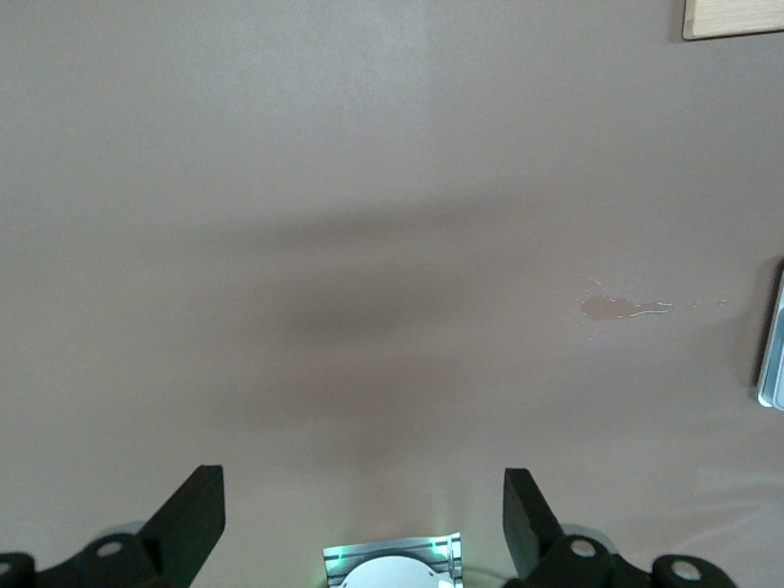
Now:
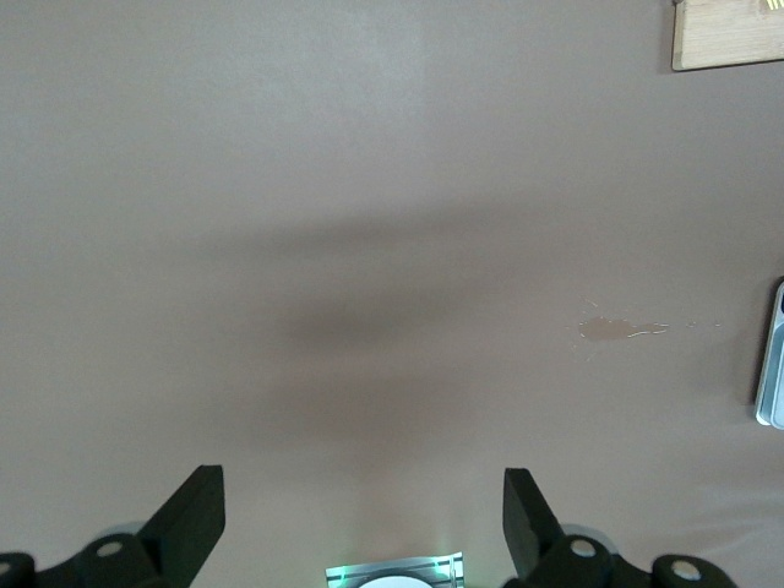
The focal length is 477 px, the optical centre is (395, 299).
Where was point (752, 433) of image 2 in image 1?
[754, 414]
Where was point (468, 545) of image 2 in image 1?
[466, 526]
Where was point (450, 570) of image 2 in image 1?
[447, 550]
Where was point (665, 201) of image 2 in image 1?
[672, 176]
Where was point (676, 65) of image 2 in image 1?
[687, 34]
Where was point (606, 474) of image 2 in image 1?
[606, 456]
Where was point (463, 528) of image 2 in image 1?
[462, 509]
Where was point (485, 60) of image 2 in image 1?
[489, 27]
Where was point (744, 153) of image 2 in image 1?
[753, 127]
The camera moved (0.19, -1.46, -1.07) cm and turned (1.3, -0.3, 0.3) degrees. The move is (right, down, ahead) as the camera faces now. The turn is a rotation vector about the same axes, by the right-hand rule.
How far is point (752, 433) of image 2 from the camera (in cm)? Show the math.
Match in image 1: (754, 414)
Lens distortion: small
With the camera's turn undone = (754, 414) rotated by (-1.3, 0.3, -0.3) degrees = (761, 424)
Disparity in x = 761 − 752 = 9 px, too small to triangulate
Depth by eye ≈ 63.9 cm
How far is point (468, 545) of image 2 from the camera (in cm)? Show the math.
Match in image 1: (466, 526)
Lens distortion: small
With the camera's turn undone = (466, 526) rotated by (-1.3, 0.3, -0.3) degrees = (471, 539)
Disparity in y = 539 − 545 = -6 px, too small to triangulate
Depth by eye ≈ 67.2 cm
